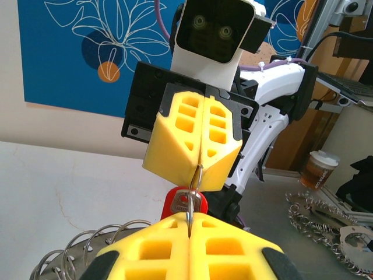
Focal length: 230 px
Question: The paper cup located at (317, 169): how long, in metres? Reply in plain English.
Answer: close to 0.143 m

